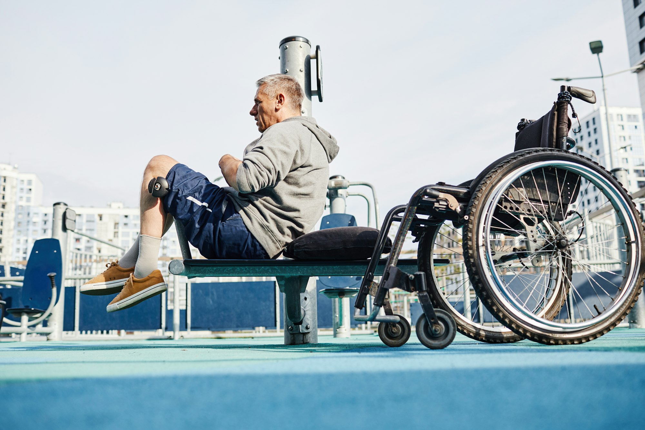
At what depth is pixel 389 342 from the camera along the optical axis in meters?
2.52

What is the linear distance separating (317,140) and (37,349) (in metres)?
2.20

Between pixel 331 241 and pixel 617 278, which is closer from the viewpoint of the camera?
pixel 331 241

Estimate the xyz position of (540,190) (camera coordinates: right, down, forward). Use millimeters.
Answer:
(1007, -113, 2244)

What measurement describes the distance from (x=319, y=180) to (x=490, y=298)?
125cm

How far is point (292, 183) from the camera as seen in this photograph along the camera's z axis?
8.86ft

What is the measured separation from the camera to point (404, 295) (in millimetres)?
13219

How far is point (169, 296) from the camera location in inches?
444

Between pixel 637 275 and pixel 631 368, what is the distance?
1.26 metres

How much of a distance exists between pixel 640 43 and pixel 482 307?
151 ft

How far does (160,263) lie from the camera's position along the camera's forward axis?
97.1 ft

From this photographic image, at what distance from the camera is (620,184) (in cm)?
205

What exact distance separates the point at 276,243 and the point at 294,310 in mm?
854

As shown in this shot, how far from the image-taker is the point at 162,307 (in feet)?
27.7

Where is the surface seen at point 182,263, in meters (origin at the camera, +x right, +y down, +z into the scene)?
(-0.68, 0.23, 2.35)

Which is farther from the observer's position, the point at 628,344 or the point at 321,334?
the point at 321,334

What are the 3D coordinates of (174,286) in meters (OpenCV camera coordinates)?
(-2.56, 1.23, 8.38)

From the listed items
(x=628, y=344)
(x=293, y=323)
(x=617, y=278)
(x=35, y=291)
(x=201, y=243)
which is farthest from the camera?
(x=617, y=278)

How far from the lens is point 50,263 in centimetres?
625

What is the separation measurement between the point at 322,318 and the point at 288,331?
18.8 ft

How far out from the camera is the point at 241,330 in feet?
29.8

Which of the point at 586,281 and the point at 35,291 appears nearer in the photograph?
the point at 35,291

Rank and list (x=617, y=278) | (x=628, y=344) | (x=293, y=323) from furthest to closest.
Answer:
1. (x=617, y=278)
2. (x=293, y=323)
3. (x=628, y=344)
